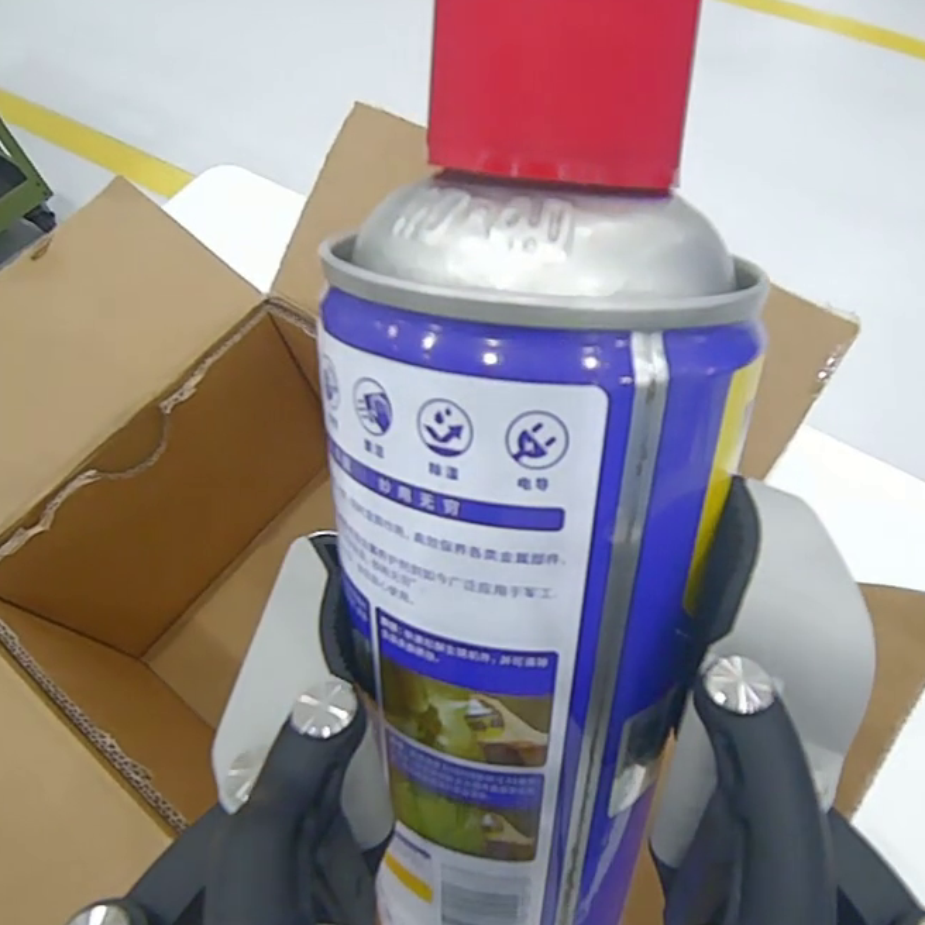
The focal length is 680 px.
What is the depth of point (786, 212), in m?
1.519
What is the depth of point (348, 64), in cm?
187.6
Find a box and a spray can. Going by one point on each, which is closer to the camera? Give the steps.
Box: at (99, 440), depth ≈ 36.7 cm
Spray can: at (539, 341), depth ≈ 7.5 cm
Comparison: 7.5 < 36.7
Answer: spray can
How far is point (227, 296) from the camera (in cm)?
39.5
